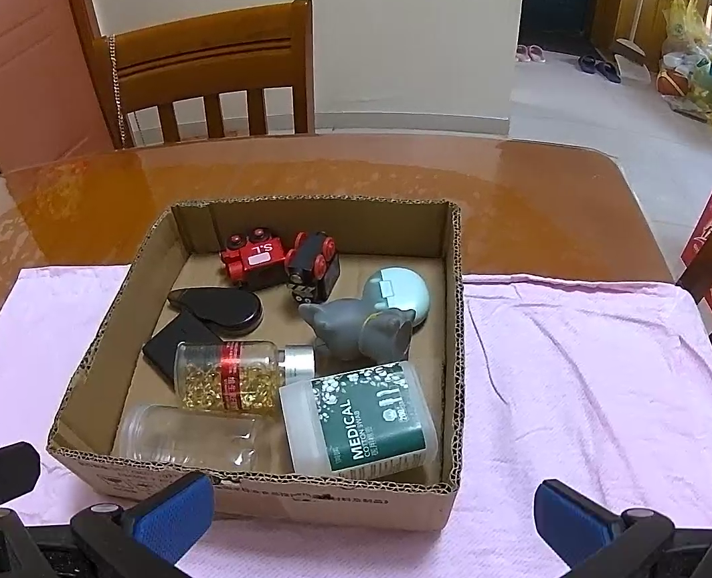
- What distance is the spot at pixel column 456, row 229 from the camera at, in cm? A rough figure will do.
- 37 cm.
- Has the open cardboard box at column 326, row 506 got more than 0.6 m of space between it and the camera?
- Nope.
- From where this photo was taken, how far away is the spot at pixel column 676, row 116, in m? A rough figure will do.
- 2.43 m.
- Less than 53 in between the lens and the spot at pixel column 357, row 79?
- Nope.
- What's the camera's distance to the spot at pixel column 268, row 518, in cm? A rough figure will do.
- 29 cm.
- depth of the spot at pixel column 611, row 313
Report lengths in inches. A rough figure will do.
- 16 in.
